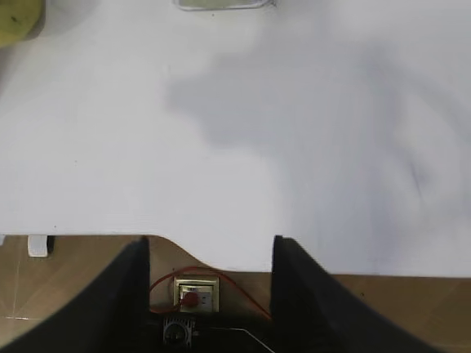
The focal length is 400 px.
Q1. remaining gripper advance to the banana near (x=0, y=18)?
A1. Roughly 22.7 cm

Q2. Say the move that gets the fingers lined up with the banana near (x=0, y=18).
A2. Left by 14.9 cm; up by 5.9 cm

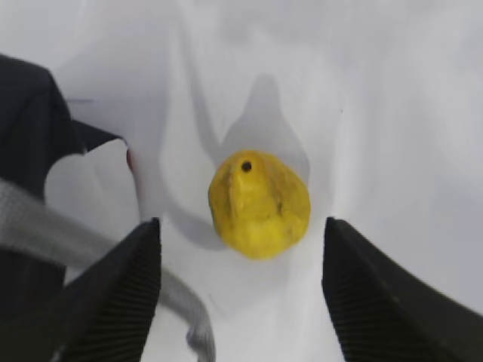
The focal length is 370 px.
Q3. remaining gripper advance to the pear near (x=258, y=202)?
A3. Roughly 8.5 cm

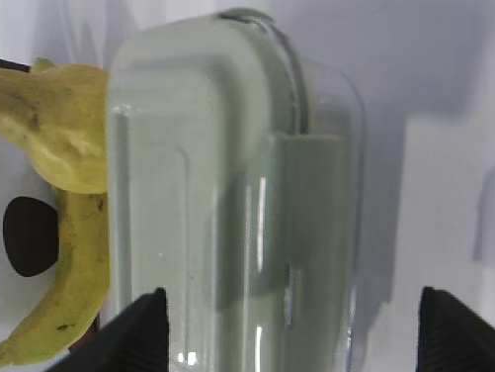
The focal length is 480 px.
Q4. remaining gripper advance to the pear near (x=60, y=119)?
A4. Roughly 14.8 cm

